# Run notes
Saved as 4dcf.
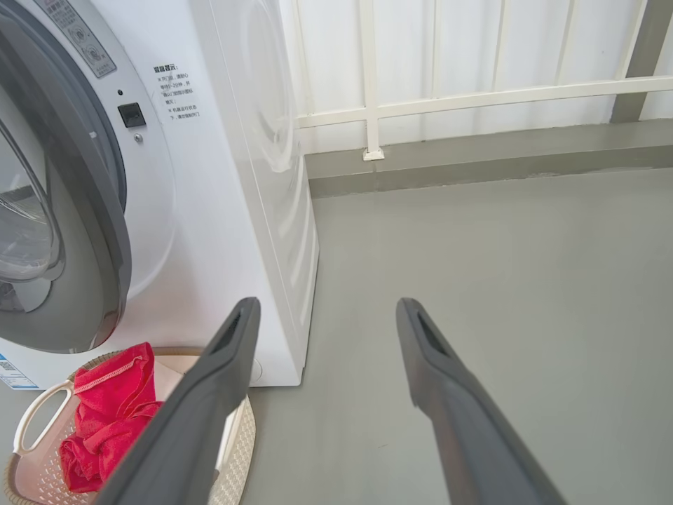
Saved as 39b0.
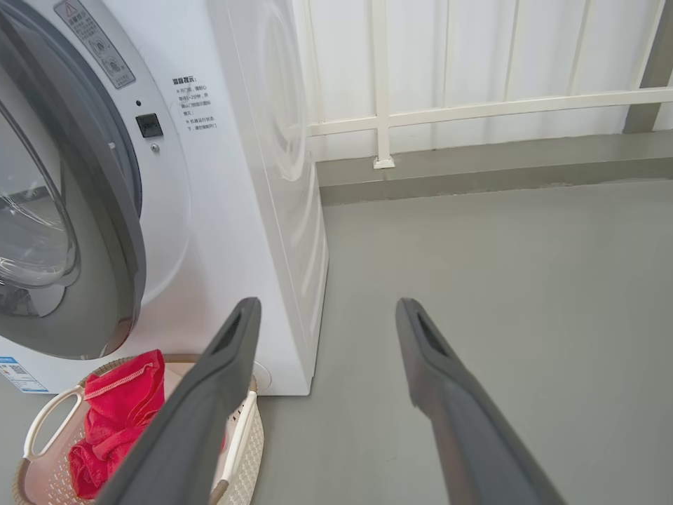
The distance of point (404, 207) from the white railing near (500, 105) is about 0.416 meters.
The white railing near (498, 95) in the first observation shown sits 1.154 meters from the camera.
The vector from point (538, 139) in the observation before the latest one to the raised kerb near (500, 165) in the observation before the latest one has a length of 0.210 meters.
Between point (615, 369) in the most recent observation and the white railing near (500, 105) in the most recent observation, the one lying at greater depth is the white railing near (500, 105) in the most recent observation.
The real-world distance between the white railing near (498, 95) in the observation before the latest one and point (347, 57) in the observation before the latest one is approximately 0.514 meters.
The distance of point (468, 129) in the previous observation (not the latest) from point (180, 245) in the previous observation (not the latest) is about 1.235 meters.
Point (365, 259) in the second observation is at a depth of 0.938 meters.
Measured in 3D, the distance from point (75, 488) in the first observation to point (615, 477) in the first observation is 0.699 meters.
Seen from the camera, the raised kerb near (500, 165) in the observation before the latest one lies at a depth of 1.170 meters.
